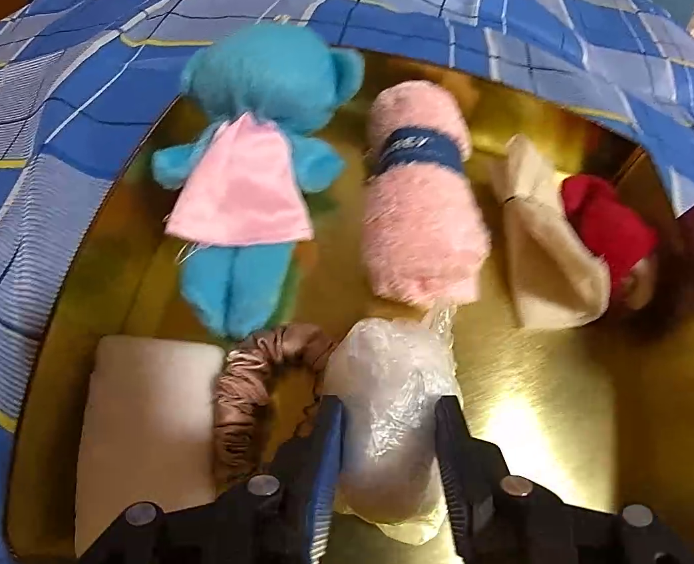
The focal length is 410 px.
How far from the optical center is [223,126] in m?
0.170

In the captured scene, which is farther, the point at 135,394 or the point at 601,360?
the point at 601,360

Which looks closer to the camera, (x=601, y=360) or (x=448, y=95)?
(x=601, y=360)

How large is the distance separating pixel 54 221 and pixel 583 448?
0.303 metres

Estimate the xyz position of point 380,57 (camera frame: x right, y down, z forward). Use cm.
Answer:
(1.7, -13.2, 21.4)

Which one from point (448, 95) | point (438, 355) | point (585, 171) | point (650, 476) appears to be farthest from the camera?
point (585, 171)

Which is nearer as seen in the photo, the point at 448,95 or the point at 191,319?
the point at 191,319

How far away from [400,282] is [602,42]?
60.5 cm

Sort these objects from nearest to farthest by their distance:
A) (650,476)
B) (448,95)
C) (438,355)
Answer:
(438,355), (650,476), (448,95)

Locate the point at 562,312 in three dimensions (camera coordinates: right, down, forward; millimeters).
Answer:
(106, 15, 182)

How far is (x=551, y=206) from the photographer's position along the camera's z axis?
7.91 inches

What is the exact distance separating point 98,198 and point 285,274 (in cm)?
12.7

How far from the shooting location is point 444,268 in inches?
6.28

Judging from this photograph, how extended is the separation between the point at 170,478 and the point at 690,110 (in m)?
0.725

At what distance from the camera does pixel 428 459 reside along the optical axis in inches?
4.21

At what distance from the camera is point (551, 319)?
0.183 meters

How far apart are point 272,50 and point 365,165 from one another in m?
0.086

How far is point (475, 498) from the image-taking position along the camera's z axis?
0.069m

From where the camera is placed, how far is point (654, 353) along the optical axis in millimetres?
174

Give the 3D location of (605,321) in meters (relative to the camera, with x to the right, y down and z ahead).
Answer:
(0.142, 0.021, 0.192)

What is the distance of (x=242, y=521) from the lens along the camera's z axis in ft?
0.210

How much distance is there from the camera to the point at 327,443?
9.2 centimetres

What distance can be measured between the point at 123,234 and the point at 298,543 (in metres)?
0.150
